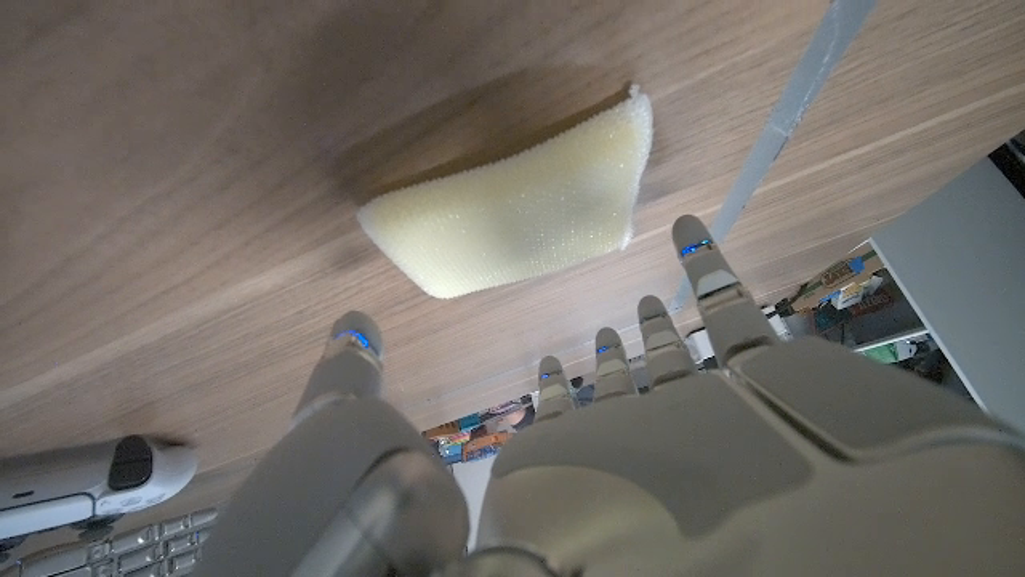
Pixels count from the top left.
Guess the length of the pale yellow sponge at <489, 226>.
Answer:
0.106 m
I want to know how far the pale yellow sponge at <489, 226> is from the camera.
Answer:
0.140 m
